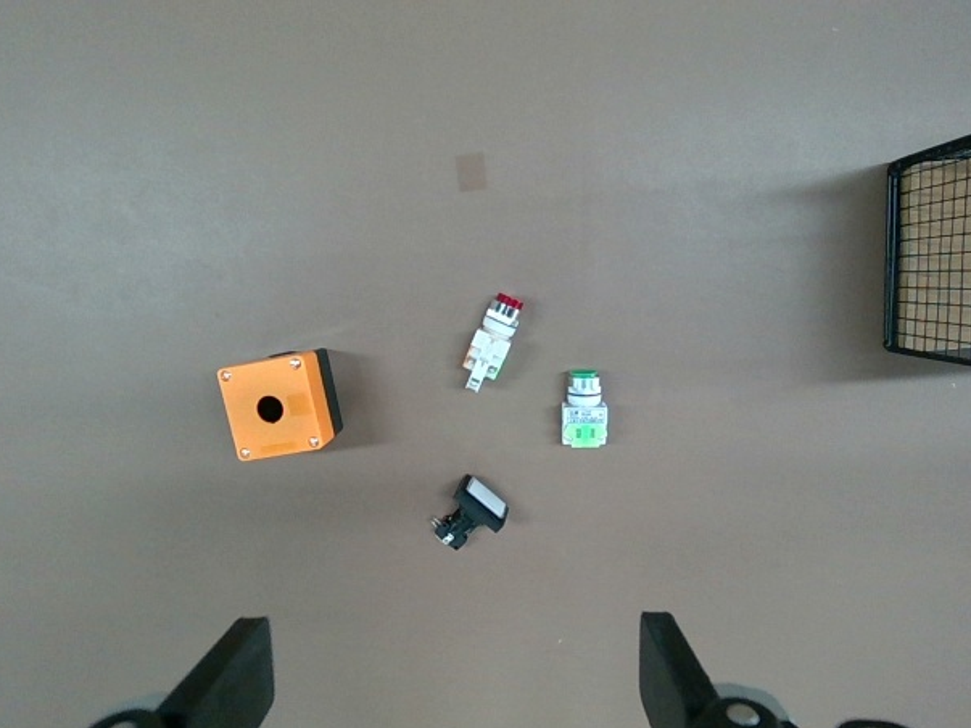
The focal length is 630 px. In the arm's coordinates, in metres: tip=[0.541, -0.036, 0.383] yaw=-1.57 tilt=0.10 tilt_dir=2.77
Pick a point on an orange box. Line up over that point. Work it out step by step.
Orange box: pixel (277, 398)
Going straight down, the gripper lands at: (504, 382)
Gap right in the picture: about -0.179 m
Gap up in the picture: about 0.000 m
Picture right, in the arm's axes = (cos(yaw), sin(yaw)) = (cos(-1.57), sin(-1.57)) = (0.001, -1.000)
Picture up, in the arm's axes = (-sin(yaw), cos(yaw)) = (1.000, 0.001)
Move = gap right * picture right + gap up * picture up = -0.179 * (0.001, -1.000) + 0.000 * (1.000, 0.001) = (0.000, 0.179) m
Goal = tip + move = (0.541, -0.036) + (0.000, 0.179) = (0.541, 0.143) m
Length of the move = sqrt(0.000^2 + 0.179^2) = 0.179 m
Lined up already (within 0.02 m)? 0.179 >= 0.02, so no
